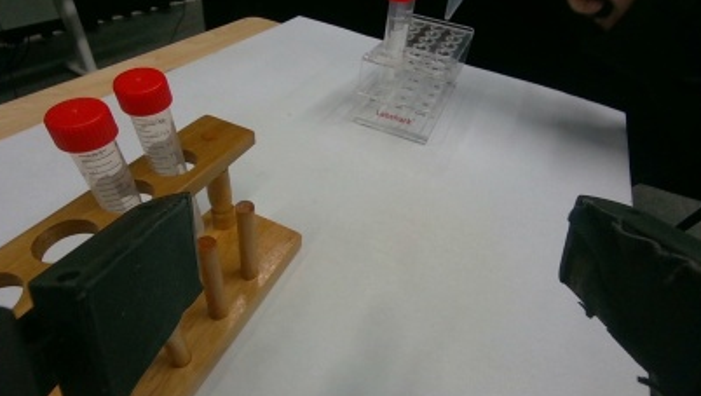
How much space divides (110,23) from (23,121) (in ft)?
7.05

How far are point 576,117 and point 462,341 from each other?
0.36 meters

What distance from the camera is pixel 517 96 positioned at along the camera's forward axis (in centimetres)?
48.6

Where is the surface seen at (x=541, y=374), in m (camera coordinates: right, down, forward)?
(0.109, 0.100, 0.217)

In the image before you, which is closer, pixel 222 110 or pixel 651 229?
pixel 651 229

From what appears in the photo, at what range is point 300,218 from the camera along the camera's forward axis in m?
0.29

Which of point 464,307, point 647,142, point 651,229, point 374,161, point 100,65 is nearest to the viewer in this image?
point 651,229

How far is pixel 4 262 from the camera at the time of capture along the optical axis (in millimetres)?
135

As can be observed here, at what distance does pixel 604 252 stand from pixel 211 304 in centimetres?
17.6

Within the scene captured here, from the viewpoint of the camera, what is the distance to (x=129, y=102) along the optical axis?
5.86 inches

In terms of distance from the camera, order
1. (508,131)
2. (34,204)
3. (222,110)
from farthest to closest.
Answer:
(508,131) > (222,110) > (34,204)

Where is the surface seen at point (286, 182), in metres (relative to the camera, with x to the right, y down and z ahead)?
(-0.054, -0.013, 0.318)

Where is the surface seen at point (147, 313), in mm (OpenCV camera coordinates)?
(-38, 21, 69)

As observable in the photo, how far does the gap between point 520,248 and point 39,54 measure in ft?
7.13

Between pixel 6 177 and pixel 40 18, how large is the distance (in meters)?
1.61

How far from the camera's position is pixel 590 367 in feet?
0.73

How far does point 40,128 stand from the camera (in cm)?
33.1

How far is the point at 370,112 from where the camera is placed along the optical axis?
39.8 centimetres

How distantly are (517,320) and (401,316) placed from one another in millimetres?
74

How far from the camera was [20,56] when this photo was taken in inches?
64.47

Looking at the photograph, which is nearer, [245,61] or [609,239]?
[609,239]

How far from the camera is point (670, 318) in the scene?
6.4 cm

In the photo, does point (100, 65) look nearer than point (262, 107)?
No
